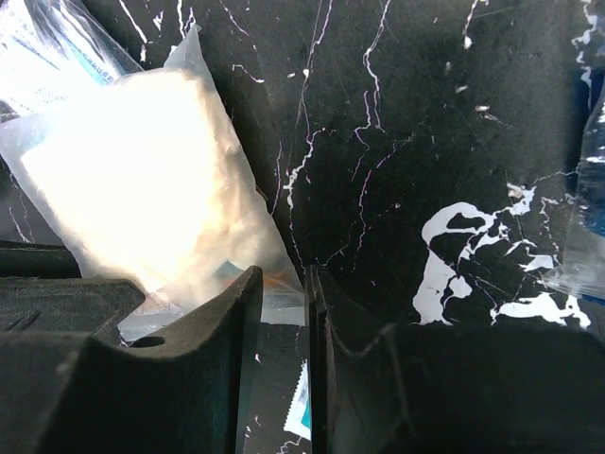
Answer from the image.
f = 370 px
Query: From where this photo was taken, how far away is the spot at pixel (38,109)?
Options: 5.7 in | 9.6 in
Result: 5.7 in
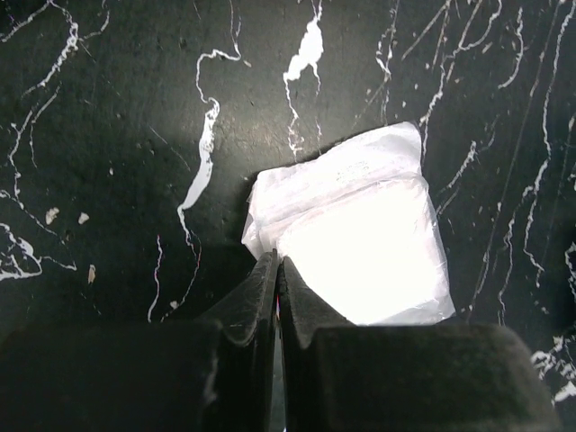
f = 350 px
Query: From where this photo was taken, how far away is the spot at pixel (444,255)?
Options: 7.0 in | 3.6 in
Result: 7.0 in
